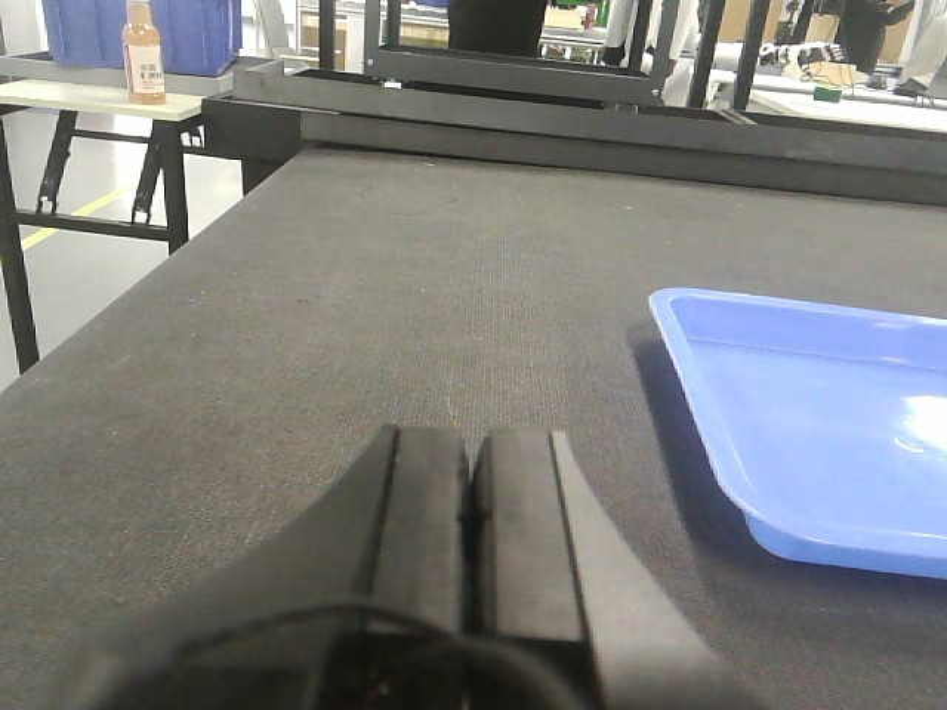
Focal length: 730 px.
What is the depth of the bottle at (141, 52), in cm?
100.6
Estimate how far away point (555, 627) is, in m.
0.07
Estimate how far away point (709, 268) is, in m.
0.67
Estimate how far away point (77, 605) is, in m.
0.27
